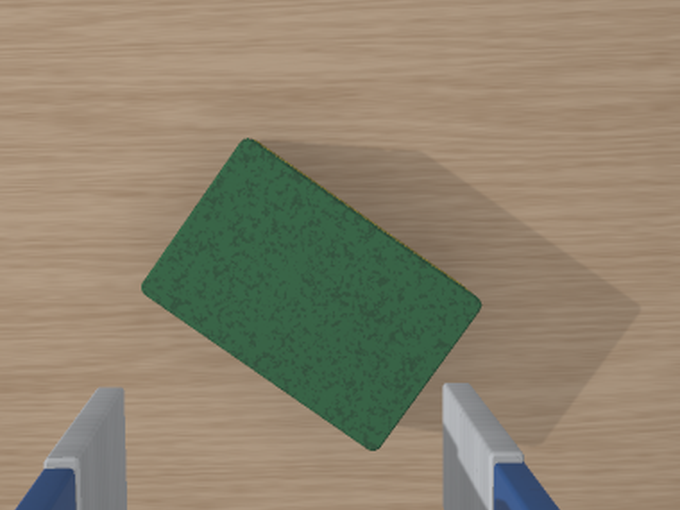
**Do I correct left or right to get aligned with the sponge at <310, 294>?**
I'd say right.

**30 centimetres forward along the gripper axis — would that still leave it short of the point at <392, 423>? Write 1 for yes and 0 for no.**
0

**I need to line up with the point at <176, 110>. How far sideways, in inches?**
Something like 1.7 inches to the left.

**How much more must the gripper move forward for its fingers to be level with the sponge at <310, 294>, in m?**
The sponge at <310, 294> is 0.133 metres ahead.

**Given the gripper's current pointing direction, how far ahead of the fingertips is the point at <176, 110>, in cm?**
Something like 16.7 centimetres.

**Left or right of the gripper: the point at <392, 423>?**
Should be right.

